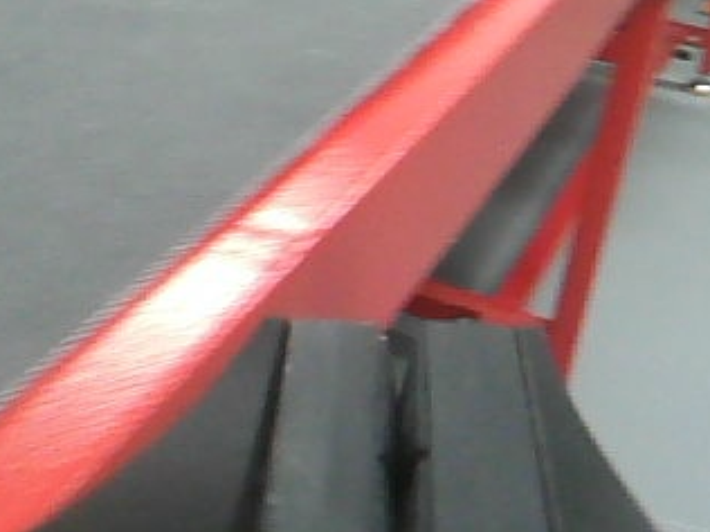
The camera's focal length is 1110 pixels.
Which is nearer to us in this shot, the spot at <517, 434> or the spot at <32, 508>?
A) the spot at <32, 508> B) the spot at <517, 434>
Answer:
B)
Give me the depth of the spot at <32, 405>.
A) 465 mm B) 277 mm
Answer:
B)
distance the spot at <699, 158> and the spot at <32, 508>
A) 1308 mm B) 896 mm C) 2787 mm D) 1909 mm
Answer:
C)
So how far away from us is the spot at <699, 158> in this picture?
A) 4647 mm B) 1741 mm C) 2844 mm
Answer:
C)
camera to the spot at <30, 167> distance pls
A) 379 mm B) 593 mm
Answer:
A)
